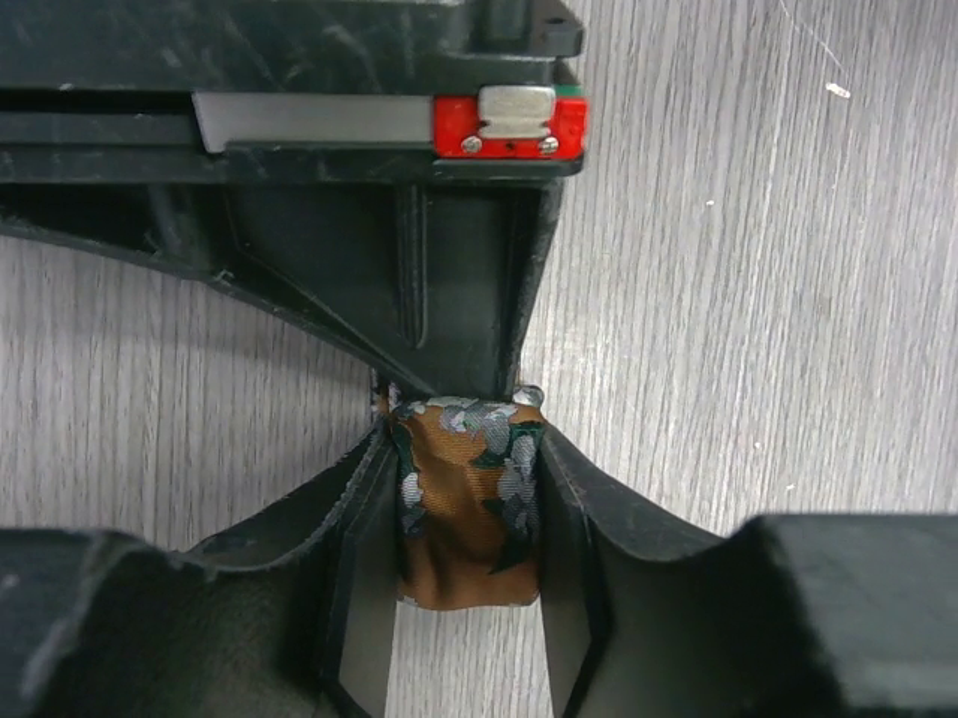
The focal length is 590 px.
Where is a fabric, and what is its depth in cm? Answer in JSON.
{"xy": [467, 501], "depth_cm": 12.7}
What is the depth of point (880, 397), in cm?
19.0
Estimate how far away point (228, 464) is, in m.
0.154
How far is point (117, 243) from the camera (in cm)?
9.2
